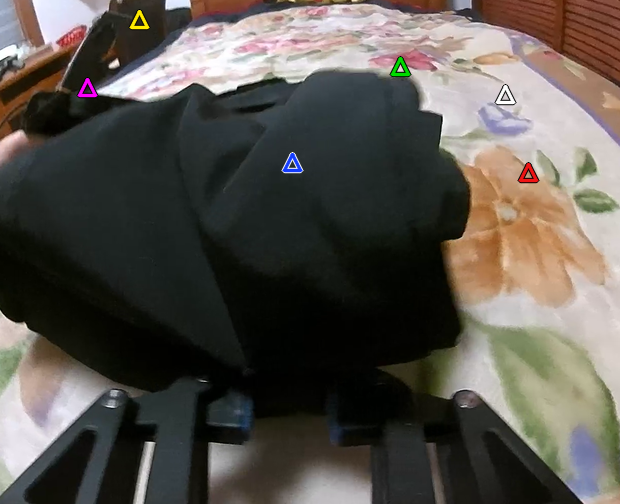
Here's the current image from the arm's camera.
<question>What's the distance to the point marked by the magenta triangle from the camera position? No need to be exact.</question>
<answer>approximately 19 centimeters</answer>
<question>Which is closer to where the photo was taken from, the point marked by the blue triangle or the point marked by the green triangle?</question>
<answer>the point marked by the blue triangle</answer>
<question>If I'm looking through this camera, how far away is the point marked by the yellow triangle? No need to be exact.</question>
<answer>approximately 98 centimeters</answer>
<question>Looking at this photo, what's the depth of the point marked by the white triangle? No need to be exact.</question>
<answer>approximately 33 centimeters</answer>
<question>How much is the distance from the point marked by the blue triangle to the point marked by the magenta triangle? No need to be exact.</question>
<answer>approximately 24 centimeters</answer>
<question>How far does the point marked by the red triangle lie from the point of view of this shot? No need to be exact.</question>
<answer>approximately 21 centimeters</answer>
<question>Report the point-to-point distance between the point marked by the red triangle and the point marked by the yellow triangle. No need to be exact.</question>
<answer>approximately 159 centimeters</answer>
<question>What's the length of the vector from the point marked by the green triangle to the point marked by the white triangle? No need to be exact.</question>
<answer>approximately 18 centimeters</answer>
